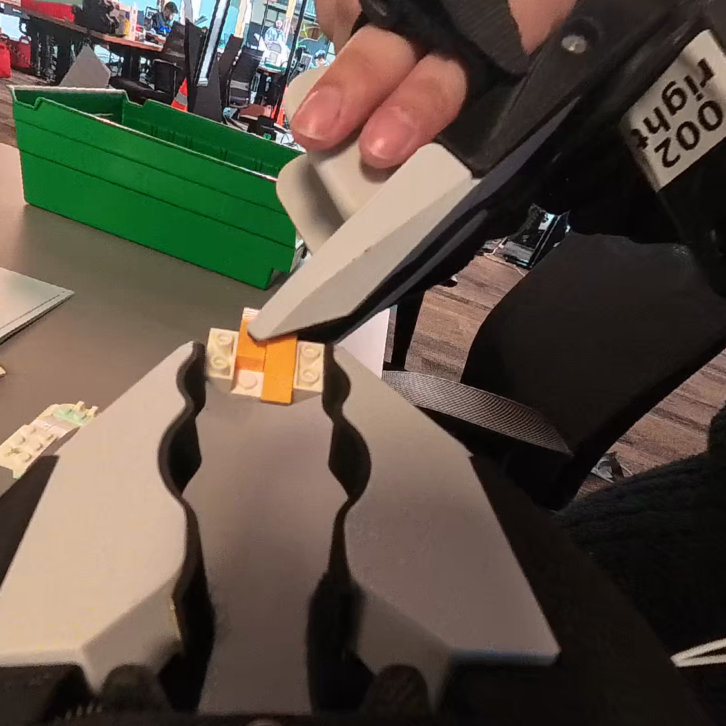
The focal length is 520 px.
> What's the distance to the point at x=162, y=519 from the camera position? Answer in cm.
7.4 cm.
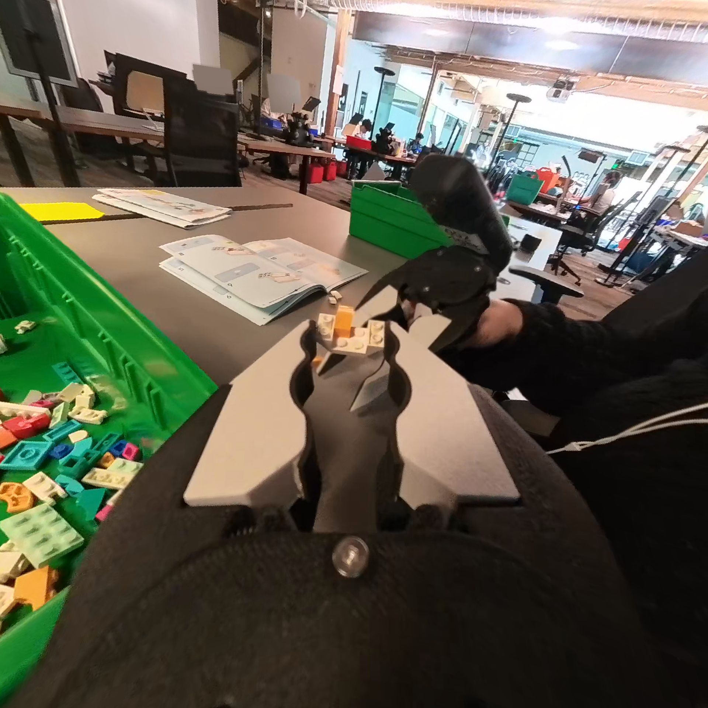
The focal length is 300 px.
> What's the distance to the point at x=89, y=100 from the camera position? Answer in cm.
348.0 cm.
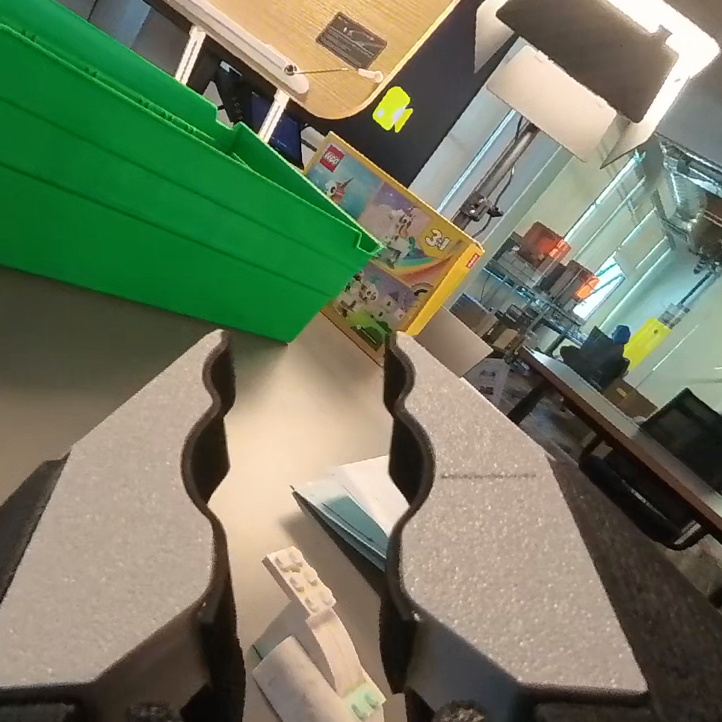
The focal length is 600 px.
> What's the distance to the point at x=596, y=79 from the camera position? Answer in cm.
61.7 cm.
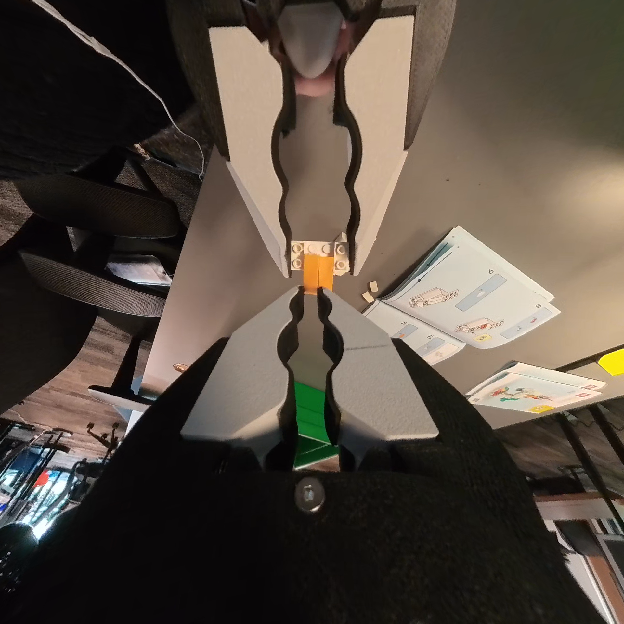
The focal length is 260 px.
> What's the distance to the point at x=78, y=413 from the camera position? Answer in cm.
313.2 cm.
